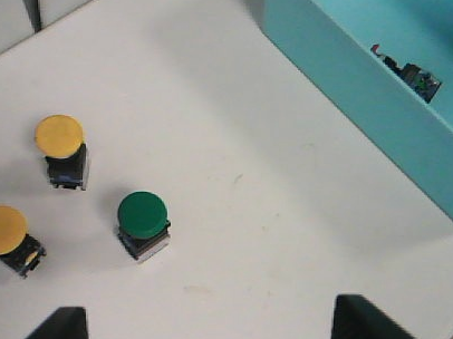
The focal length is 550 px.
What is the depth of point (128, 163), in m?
0.526
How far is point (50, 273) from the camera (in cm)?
48.3
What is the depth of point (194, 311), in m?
0.482
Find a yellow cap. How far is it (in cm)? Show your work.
Pixel: (58, 134)
Edge pixels: (35, 136), (83, 136)
Size in pixels = 83 - 35 = 48 px
Real size ~ 3.8 cm
Depth = focal length * real size / size in pixels = 550 * 3.8 / 48 = 43.5 cm
